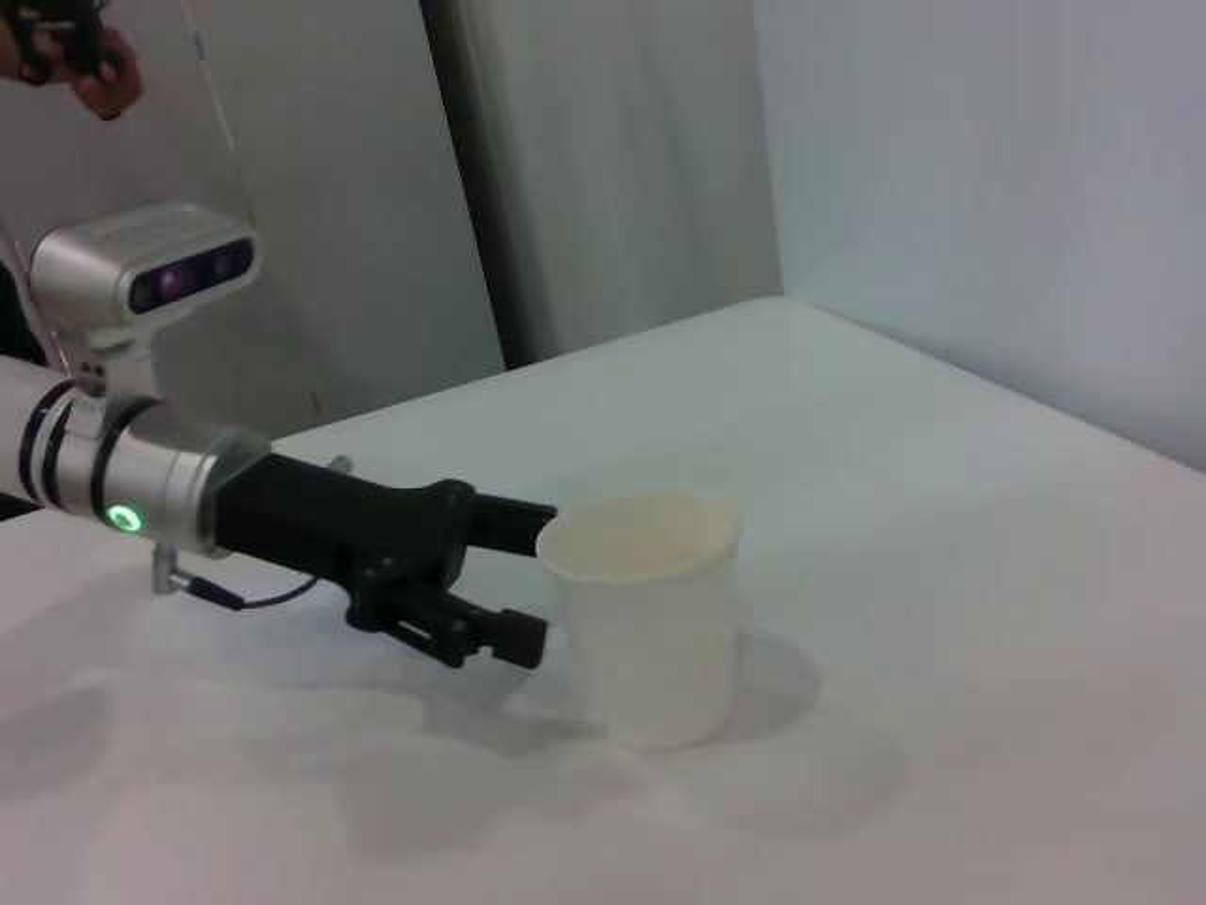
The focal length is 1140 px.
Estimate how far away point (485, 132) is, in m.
1.942
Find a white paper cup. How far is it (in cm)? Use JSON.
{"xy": [643, 655], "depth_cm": 41.2}
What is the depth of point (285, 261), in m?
1.827
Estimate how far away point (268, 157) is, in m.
1.764
